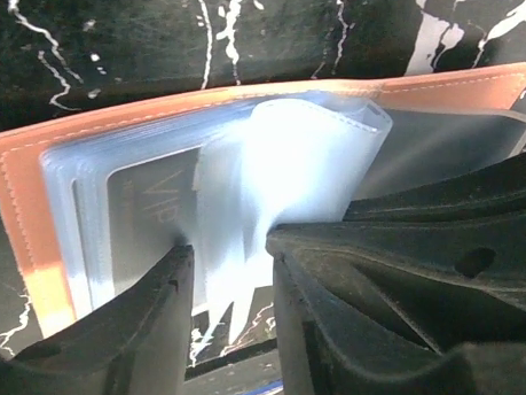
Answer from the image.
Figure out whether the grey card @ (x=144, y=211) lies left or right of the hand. left
